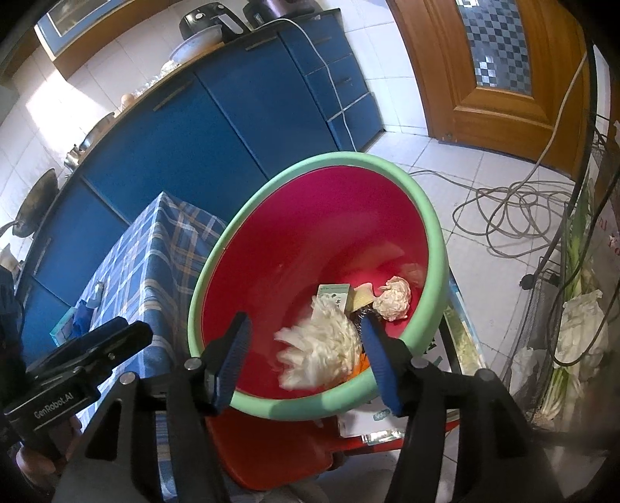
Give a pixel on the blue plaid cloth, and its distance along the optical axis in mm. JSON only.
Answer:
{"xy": [155, 248], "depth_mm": 295}

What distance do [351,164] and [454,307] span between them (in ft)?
0.929

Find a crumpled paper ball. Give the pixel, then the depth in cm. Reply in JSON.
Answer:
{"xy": [395, 298], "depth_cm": 33.8}

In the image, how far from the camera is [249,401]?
13.0 cm

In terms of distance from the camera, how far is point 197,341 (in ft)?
0.625

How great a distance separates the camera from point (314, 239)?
1.086 feet

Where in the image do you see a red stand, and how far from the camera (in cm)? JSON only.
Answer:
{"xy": [271, 457], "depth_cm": 18.5}

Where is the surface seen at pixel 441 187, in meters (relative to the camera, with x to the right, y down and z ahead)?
(0.539, -0.275, 0.817)

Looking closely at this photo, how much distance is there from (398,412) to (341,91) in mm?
1195

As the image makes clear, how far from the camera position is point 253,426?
209mm

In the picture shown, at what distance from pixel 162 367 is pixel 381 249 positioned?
0.304 meters

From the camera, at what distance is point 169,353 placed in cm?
18.4

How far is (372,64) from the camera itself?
2.845ft

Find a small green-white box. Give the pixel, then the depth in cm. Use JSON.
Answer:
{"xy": [335, 294], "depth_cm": 36.9}

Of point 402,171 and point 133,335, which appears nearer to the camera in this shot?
point 133,335

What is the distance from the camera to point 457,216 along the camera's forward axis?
71.8 cm

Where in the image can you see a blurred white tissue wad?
(322, 348)

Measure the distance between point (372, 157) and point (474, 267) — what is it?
614mm

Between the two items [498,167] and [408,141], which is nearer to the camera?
[498,167]

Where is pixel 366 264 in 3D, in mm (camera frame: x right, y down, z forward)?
(95, 13, 373)

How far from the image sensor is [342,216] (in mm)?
293

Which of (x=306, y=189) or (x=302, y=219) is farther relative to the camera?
(x=302, y=219)
